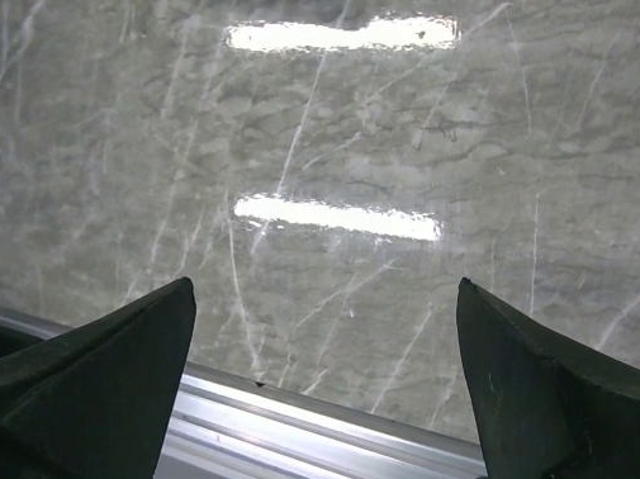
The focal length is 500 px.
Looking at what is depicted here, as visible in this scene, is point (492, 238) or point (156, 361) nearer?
point (156, 361)

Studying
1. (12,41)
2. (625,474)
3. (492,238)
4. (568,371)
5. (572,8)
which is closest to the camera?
(625,474)

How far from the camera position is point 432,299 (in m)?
0.310

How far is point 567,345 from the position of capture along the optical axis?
3.68 inches

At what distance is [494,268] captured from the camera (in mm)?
288

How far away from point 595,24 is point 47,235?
17.79 inches

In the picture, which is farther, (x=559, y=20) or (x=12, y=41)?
(x=12, y=41)

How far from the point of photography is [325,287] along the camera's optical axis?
1.123ft

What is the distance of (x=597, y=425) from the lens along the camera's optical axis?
0.211ft

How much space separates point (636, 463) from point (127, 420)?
0.093 metres

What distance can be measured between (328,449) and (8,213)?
1.191 feet

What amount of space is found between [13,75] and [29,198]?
0.106m

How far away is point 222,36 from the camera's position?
0.329 metres

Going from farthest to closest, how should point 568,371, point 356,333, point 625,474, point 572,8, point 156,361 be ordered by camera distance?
point 356,333 > point 572,8 > point 156,361 > point 568,371 > point 625,474

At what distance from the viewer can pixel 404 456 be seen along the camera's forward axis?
34.7cm

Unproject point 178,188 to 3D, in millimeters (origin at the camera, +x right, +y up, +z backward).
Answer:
(-106, 39, -377)

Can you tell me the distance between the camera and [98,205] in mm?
419

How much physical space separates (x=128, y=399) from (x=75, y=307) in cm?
40.4

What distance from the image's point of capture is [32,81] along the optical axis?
1.368 ft

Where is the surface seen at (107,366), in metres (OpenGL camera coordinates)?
(-0.041, -0.025, -0.098)

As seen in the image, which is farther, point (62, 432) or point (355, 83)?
point (355, 83)

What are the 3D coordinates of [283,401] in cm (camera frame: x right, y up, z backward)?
(-2.8, -12.3, -38.4)

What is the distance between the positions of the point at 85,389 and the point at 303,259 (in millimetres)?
256
